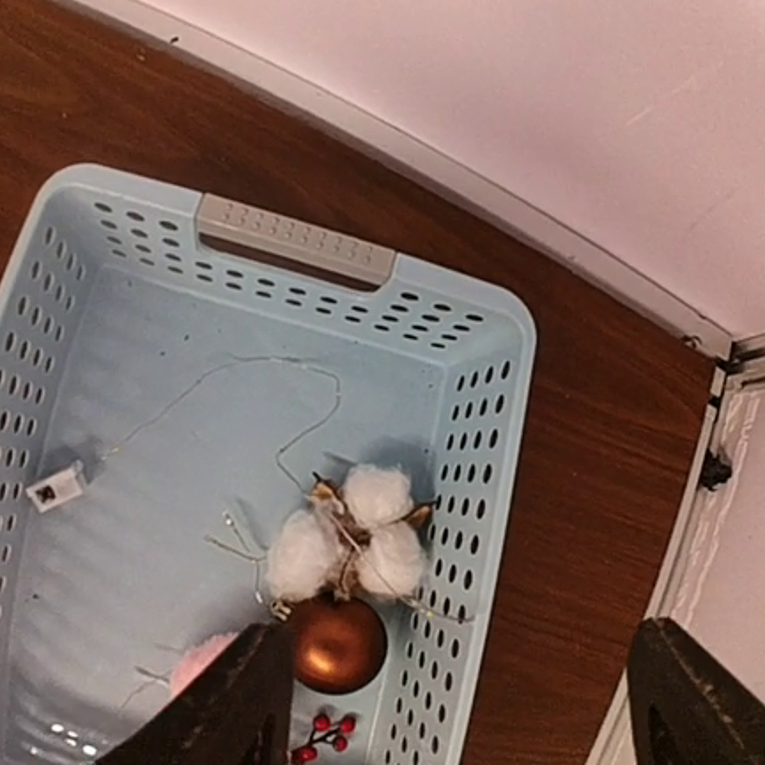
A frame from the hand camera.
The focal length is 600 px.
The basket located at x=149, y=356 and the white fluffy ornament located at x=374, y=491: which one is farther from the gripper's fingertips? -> basket
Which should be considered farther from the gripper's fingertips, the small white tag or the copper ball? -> small white tag
